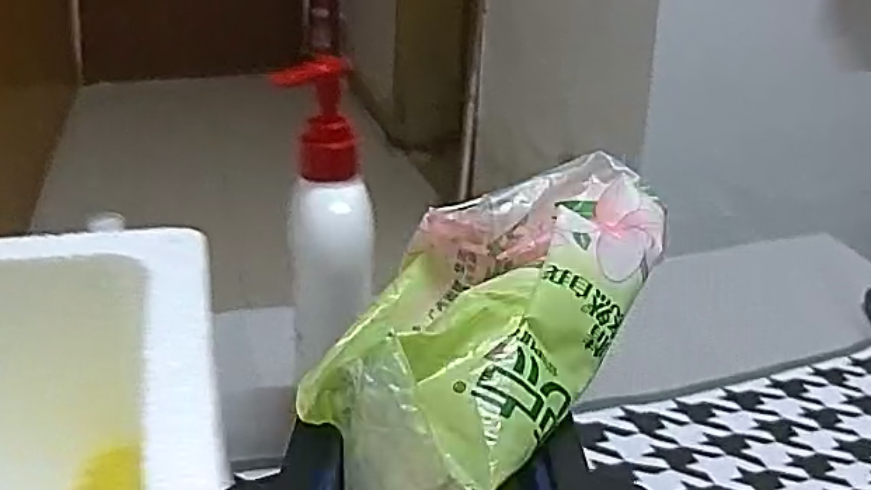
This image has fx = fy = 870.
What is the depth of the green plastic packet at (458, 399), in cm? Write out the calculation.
True span ≈ 2.8 cm
Edges: (339, 342), (541, 439)
Apparent span = √((541 - 339)² + (439 - 342)²) = 224 px
Depth = focal length × true span / apparent span = 870 × 2.8 / 224 = 10.9 cm
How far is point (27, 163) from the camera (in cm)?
237.7
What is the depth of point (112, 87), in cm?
368.0
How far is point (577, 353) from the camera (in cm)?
11.3
